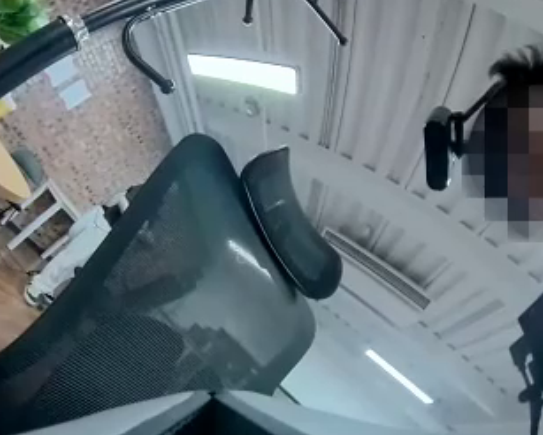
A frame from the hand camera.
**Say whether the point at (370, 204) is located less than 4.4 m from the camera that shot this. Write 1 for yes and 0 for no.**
1

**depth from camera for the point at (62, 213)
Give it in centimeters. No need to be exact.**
roughly 238 cm

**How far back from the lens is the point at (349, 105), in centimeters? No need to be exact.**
roughly 229 cm

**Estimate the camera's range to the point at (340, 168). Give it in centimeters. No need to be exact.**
roughly 267 cm

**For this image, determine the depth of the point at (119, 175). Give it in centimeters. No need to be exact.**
roughly 301 cm

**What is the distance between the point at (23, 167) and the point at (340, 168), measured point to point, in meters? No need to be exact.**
roughly 3.07 m

